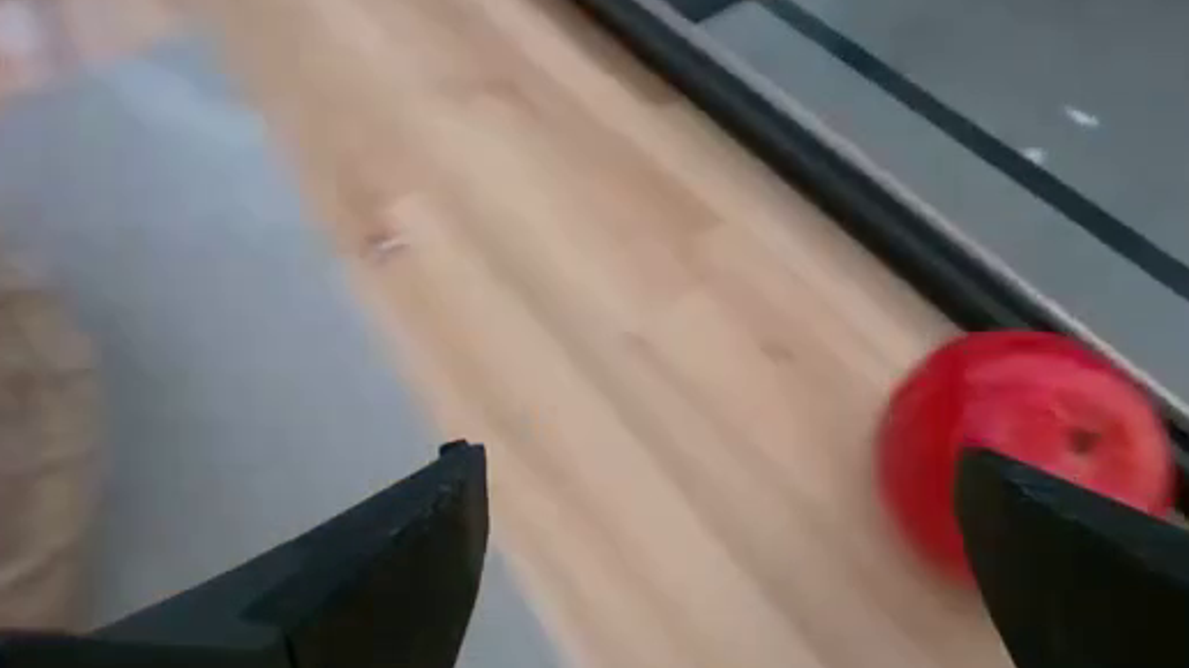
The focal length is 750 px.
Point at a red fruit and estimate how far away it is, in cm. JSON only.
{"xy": [1015, 395], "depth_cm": 20.2}
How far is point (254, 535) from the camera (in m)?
0.257
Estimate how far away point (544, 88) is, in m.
0.388
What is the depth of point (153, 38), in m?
0.408
